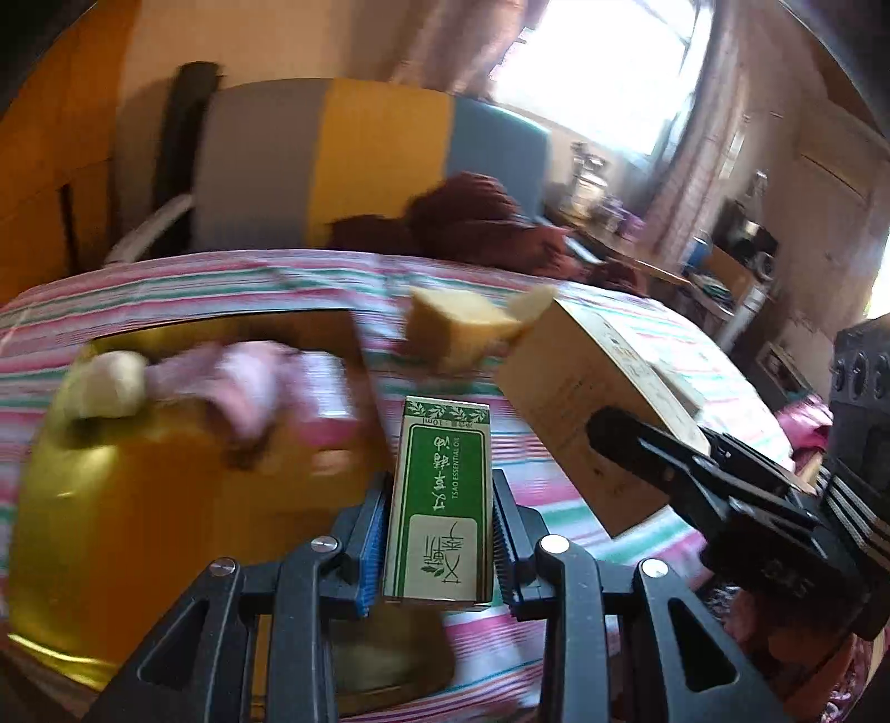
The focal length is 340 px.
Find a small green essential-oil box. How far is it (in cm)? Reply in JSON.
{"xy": [442, 495], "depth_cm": 9.7}
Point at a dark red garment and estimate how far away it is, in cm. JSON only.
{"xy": [484, 223], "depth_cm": 49.4}
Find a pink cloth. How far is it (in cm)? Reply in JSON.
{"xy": [245, 379], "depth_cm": 19.1}
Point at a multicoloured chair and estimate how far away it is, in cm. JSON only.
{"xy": [361, 162], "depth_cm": 77.0}
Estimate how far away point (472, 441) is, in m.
0.109
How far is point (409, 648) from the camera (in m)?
0.147
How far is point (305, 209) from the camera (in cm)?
79.7
